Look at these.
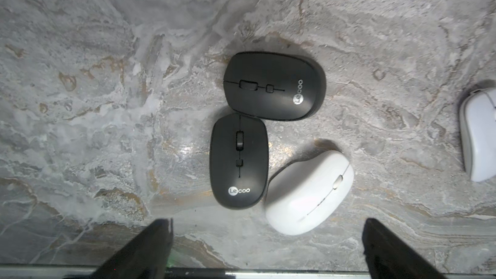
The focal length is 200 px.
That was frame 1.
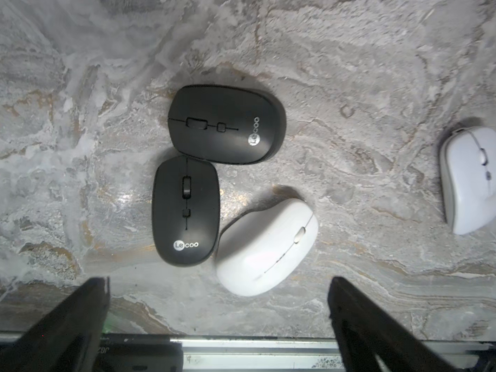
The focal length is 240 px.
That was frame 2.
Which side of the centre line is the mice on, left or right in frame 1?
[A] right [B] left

[A] right

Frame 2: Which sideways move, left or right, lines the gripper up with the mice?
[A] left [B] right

[B] right

